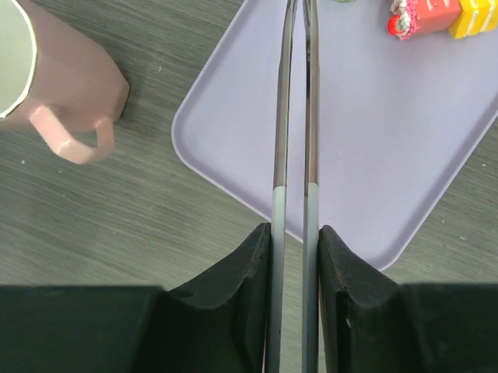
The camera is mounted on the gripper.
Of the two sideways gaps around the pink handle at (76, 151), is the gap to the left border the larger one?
no
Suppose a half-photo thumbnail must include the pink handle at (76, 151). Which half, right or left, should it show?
left
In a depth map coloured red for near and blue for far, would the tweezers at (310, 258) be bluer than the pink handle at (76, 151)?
no
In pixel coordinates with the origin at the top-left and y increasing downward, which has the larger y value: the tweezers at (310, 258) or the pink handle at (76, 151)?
the tweezers
